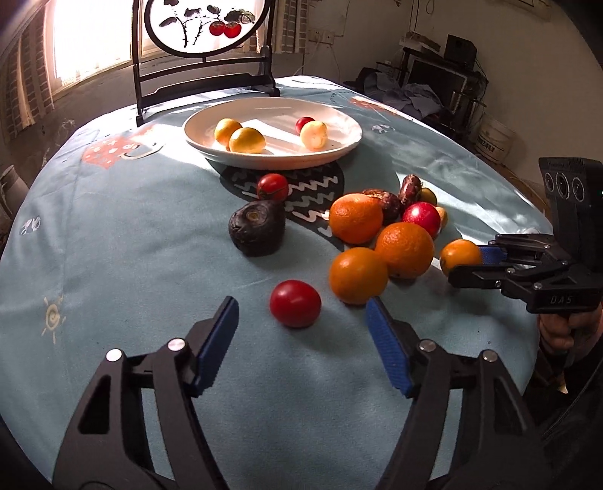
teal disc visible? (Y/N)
N
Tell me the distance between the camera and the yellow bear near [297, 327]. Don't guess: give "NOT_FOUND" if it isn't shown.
NOT_FOUND
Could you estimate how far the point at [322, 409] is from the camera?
10.2 cm
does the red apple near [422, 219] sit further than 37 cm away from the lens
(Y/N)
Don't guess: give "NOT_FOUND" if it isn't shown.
N
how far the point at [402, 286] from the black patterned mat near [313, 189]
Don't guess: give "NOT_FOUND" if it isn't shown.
13.6 cm
